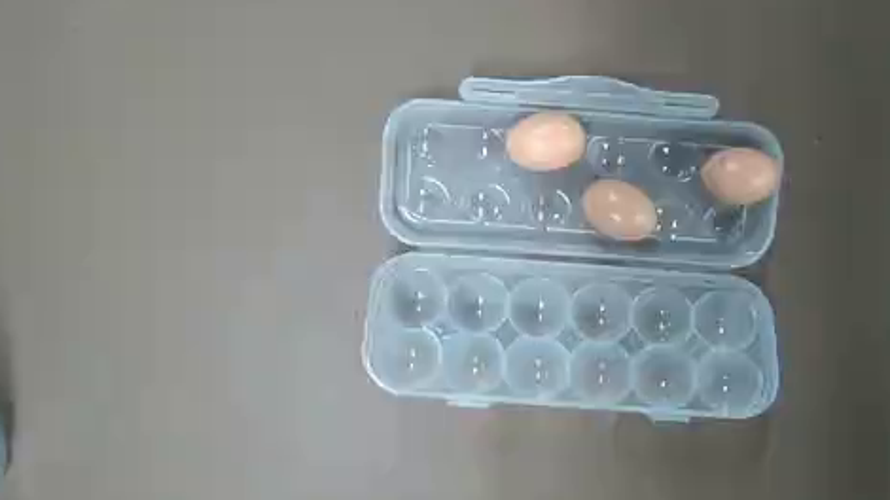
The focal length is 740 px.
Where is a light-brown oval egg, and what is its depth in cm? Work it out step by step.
Position in the image: (622, 213)
Endpoints: (584, 210), (654, 210)
Apparent size = 654 − 584 = 70 px
True size ≈ 5.2 cm
Depth = focal length × true size / apparent size = 740 × 5.2 / 70 = 55.0 cm
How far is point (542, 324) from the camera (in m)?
0.568
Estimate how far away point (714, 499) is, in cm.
60.5
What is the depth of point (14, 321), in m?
0.598
